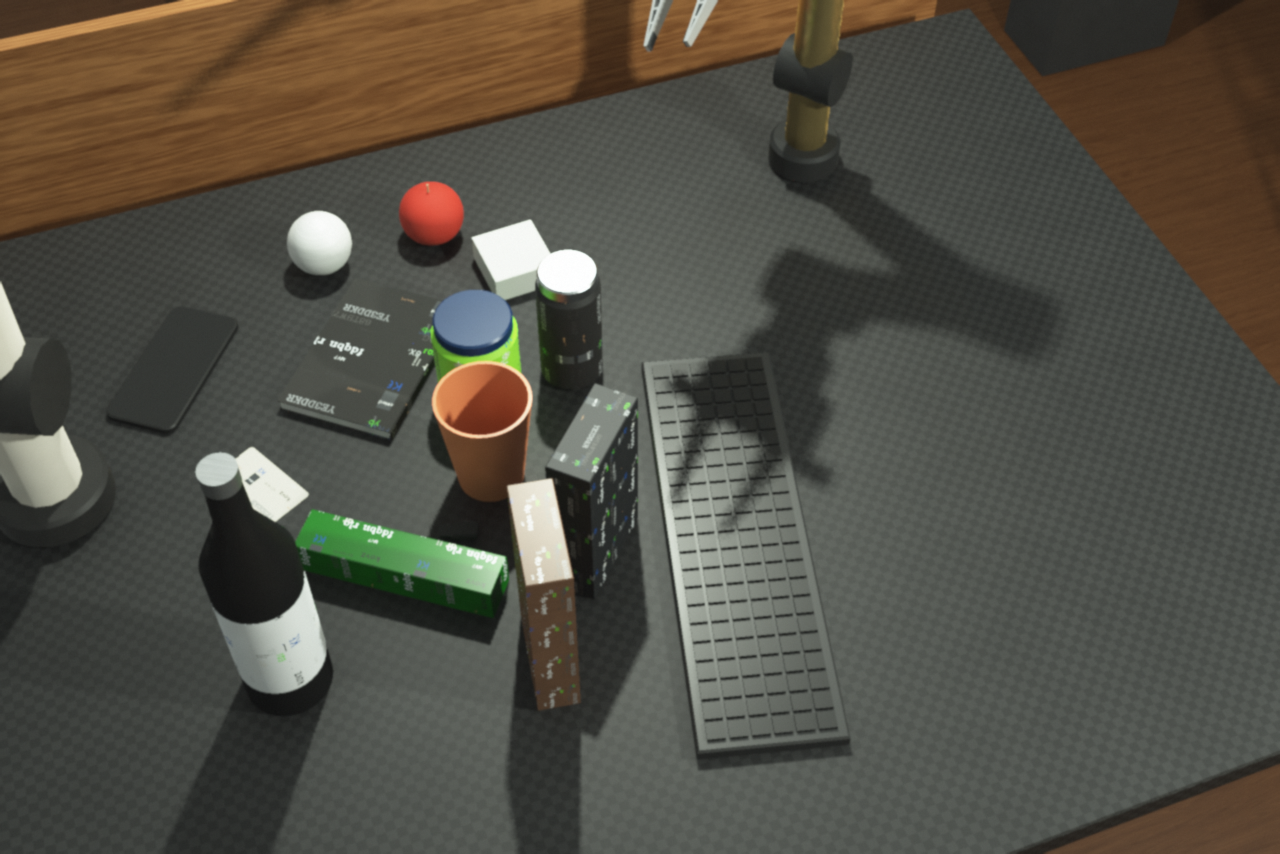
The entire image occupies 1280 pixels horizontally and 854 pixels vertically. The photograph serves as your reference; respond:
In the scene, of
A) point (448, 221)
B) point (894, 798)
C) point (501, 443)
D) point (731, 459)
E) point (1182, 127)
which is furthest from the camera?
point (1182, 127)

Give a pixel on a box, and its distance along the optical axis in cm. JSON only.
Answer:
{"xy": [510, 258], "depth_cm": 163.4}

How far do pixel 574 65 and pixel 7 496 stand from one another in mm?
859

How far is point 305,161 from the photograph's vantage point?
1.876 m

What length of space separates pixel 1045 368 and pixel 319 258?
75.3 cm

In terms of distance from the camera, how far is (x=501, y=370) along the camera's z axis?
1.435 metres

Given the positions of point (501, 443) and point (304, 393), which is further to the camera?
point (304, 393)

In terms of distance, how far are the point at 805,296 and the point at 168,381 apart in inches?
25.87

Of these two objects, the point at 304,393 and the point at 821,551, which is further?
the point at 304,393

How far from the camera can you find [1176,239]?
2.839 m

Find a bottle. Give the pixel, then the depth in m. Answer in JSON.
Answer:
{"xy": [261, 597], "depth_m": 1.194}

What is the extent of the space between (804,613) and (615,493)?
0.657 feet

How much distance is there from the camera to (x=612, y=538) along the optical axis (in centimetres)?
140.0

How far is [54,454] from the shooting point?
139.5cm

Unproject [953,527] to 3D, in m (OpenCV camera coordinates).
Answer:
(0.293, 0.094, 1.460)

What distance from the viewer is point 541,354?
1.543 meters

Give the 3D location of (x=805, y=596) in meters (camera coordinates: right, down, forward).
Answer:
(0.148, 0.152, 1.396)

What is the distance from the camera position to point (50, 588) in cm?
141.6

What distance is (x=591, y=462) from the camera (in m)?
1.283
